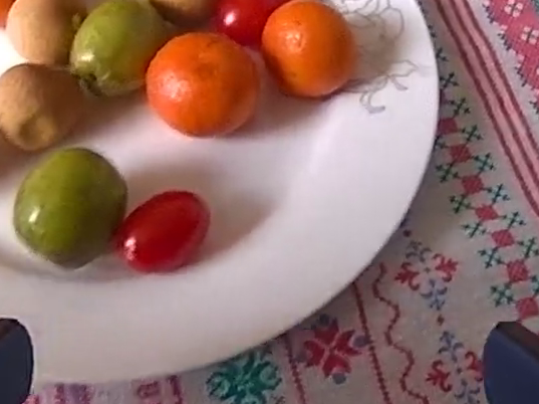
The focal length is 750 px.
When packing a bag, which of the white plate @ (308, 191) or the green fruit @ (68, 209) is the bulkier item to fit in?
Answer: the white plate
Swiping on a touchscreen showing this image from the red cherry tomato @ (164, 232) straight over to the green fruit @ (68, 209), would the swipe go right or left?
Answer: left
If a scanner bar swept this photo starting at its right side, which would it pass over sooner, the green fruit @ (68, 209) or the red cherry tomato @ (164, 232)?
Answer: the red cherry tomato
